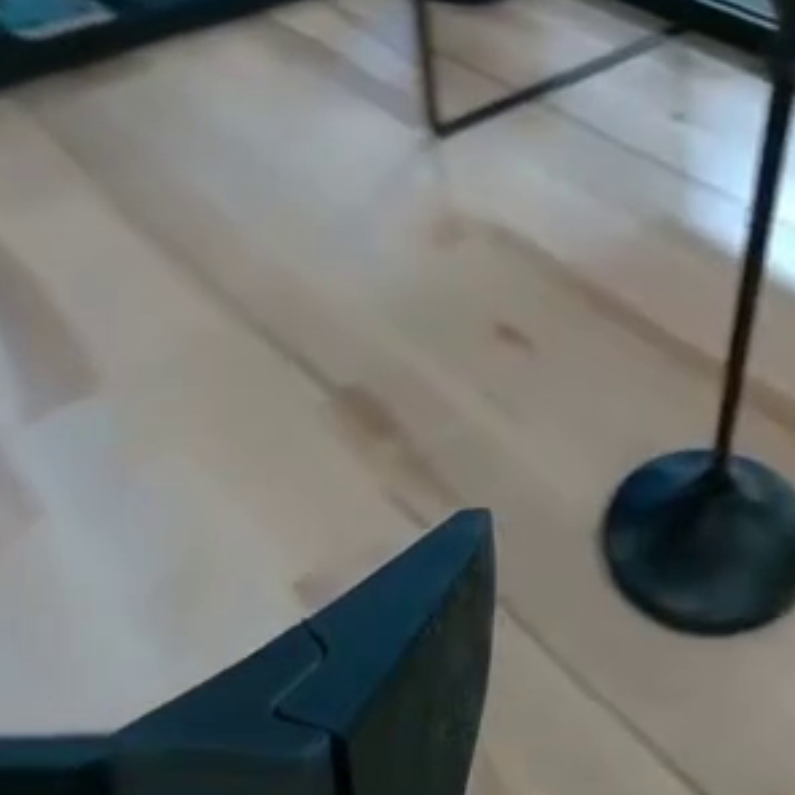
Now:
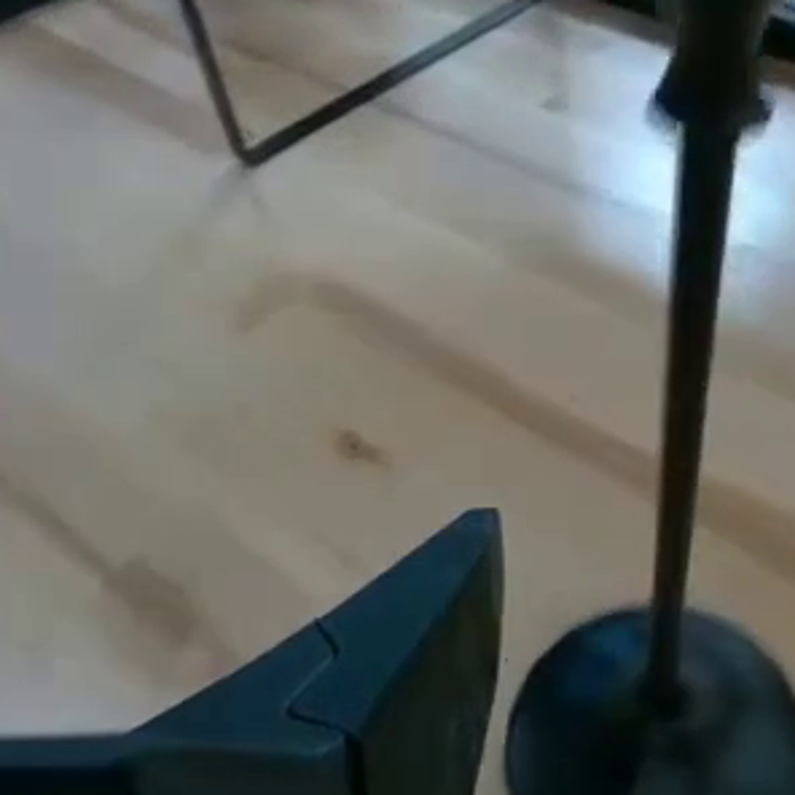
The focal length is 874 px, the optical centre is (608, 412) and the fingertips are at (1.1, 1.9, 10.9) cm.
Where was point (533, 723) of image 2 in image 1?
[618, 518]
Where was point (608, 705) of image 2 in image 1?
[676, 497]
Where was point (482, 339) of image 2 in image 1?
[610, 276]
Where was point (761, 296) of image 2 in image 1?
out of view
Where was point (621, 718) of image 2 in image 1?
[686, 497]
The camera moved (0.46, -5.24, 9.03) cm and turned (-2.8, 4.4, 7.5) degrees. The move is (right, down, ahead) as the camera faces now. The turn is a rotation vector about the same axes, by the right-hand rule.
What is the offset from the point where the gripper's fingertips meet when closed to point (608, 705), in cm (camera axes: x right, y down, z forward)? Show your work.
Same point in image 1: (676, 497)
Lens distortion: small
Corrected for the turn = (676, 497) rotated by (2.8, -4.4, -7.5) degrees = (616, 449)
Shift in y = 449 - 705 = -256 px
Pixels from centre = 449 - 412 = 37 px
Depth = (focal length × move down - pixels from centre × move ahead) / shift = (874 × (-5.24) - 37 × 9.03) / (-256) = (-4579.76 - 334.11) / (-256) = -4913.87 / (-256) = 19.2 cm
Right of the camera = (x - centre x) × depth / focal length = (608 - 608) × 19.2 / 874 = 0.0 cm
Down from the camera = (y - centre y) × depth / focal length = (705 - 412) × 19.2 / 874 = 6.4 cm
Offset = (right, down, depth) - fingertips = (0.0, 6.4, 19.2) - (1.1, 1.9, 10.9) = (-1.1, 4.5, 8.3) cm
Would the fingertips close on that exact spot? no
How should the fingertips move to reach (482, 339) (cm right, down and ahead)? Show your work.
Same point in image 1: (610, 276)
Lens distortion: small
Corrected for the turn = (610, 276) rotated by (2.8, -4.4, -7.5) degrees = (522, 237)
Shift in y = 237 - 339 = -102 px
Pixels from centre = 237 - 412 = -175 px
Depth = (focal length × move down - pixels from centre × move ahead) / shift = (874 × (-5.24) - (-175) × 9.03) / (-102) = (-4579.76 - (-1580.25)) / (-102) = -2999.51 / (-102) = 29.4 cm
Right of the camera = (x - centre x) × depth / focal length = (482 - 608) × 29.4 / 874 = -4.2 cm
Down from the camera = (y - centre y) × depth / focal length = (339 - 412) × 29.4 / 874 = -2.5 cm
Offset = (right, down, depth) - fingertips = (-4.2, -2.5, 29.4) - (1.1, 1.9, 10.9) = (-5.3, -4.4, 18.5) cm
Would the fingertips close on that exact spot? no
